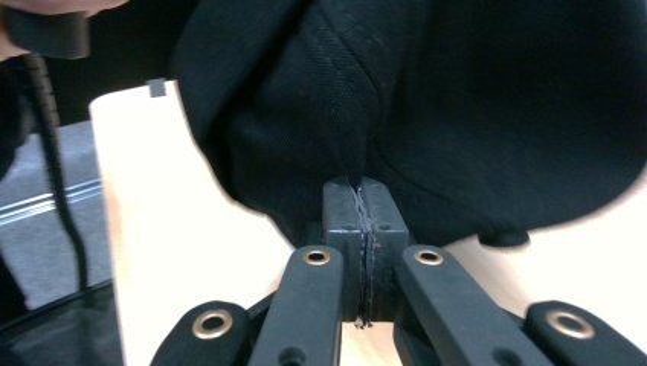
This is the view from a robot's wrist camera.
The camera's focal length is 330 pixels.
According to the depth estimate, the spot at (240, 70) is 4 inches from the camera.
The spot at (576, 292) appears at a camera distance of 8 inches.
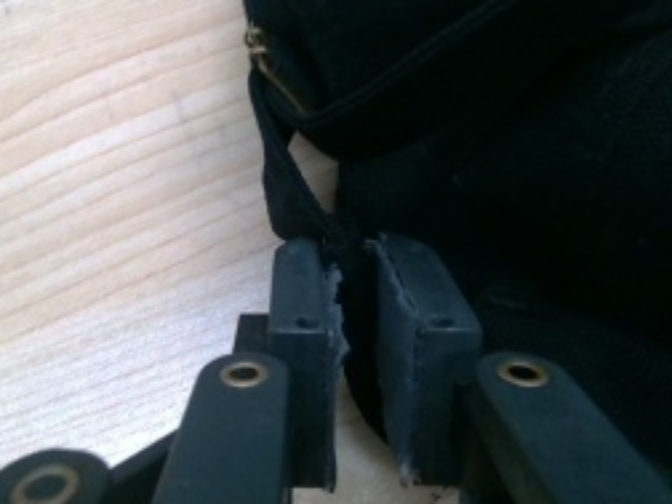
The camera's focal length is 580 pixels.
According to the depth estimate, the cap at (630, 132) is 4 inches from the camera.
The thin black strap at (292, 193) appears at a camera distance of 4 inches.
